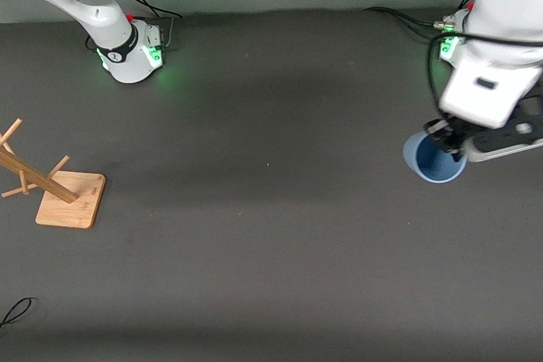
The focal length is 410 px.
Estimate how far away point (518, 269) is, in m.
1.019
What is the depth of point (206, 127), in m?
1.202
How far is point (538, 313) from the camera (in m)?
0.983
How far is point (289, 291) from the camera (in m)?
1.032
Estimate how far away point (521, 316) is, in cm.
98.2
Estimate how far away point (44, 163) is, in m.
1.189
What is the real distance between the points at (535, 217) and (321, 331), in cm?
62.4
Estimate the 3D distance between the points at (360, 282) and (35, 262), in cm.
84.5
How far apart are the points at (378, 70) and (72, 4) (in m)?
0.833
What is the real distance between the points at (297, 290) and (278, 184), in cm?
28.9
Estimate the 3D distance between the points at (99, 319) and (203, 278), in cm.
26.9
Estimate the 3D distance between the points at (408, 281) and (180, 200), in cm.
63.3
